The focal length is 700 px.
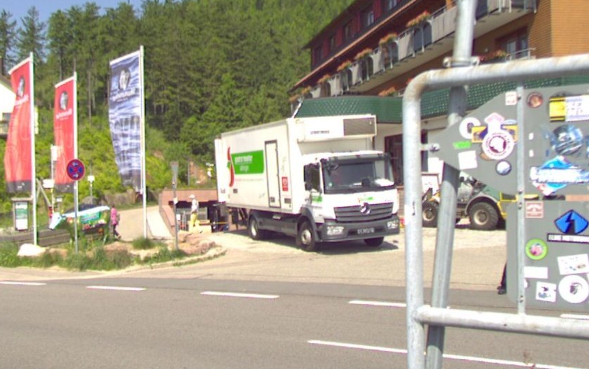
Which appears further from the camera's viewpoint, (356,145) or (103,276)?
(356,145)

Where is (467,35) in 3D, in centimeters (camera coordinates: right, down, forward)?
(57, -48, 242)

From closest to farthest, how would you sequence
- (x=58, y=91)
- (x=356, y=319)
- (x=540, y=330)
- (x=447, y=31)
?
(x=447, y=31)
(x=540, y=330)
(x=356, y=319)
(x=58, y=91)

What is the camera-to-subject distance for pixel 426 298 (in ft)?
38.4

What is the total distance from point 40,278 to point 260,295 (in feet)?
25.8

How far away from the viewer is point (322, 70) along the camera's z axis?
172 feet

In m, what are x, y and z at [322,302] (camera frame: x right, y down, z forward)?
(0.45, 1.90, 11.61)

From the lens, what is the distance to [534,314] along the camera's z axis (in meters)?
9.99

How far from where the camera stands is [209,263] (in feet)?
61.8

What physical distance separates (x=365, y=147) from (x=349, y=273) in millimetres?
5815

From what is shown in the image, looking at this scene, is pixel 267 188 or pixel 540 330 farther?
pixel 267 188

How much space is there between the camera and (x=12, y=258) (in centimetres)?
1914

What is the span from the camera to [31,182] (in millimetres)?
20203

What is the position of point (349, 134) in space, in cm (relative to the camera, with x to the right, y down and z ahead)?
(150, -134, 1968)

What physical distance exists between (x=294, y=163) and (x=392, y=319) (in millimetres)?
10471

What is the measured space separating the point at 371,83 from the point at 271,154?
75.4 ft

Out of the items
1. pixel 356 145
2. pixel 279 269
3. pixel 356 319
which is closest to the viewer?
pixel 356 319

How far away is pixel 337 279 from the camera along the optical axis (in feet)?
48.6

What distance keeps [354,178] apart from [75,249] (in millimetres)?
8605

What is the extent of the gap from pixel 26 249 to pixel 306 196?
8.31 m

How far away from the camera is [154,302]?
1171 centimetres

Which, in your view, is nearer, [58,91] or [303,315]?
[303,315]

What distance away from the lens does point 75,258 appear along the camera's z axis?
18.1 metres
